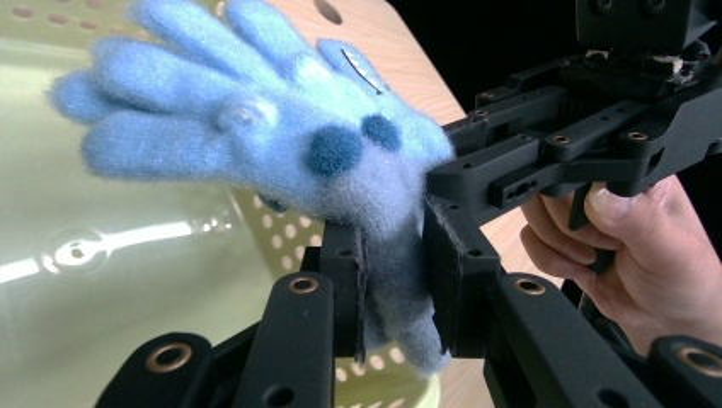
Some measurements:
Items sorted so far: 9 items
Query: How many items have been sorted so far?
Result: 9 items.
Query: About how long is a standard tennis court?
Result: A standard tennis court is about 23.8 metres long.
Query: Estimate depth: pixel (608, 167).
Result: About 11.6 centimeters from the camera.
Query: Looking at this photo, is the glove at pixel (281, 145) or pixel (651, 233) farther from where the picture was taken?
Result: The farther one is pixel (651, 233).
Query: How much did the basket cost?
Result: I can't tell the basket's price from the photo.
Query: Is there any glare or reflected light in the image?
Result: Yes, on the basket's shiny surface.
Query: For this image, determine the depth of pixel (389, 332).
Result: It's roughly 9.8 centimeters from the lens.
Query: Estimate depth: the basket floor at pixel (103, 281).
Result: 18.7 centimeters.
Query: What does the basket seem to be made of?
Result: Smooth plastic.
